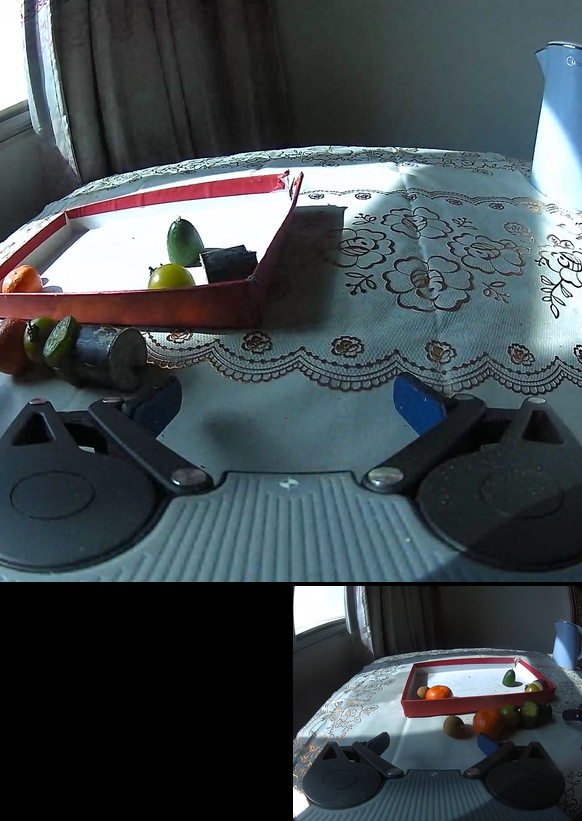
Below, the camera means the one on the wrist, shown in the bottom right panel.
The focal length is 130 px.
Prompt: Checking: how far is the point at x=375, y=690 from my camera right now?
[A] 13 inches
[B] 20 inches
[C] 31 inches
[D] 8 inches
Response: [A]

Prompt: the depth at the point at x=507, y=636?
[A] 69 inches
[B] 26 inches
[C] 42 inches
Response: [C]

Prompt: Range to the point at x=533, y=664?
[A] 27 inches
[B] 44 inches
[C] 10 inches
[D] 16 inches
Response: [D]

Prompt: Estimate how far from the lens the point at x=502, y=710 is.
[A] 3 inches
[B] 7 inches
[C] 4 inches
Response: [B]

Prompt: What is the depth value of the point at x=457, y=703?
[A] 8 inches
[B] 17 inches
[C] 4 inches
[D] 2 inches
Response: [A]

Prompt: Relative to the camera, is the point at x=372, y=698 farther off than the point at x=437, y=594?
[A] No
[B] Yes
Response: [A]

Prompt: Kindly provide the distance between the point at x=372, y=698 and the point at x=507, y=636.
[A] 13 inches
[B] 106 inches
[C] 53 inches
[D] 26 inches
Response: [C]

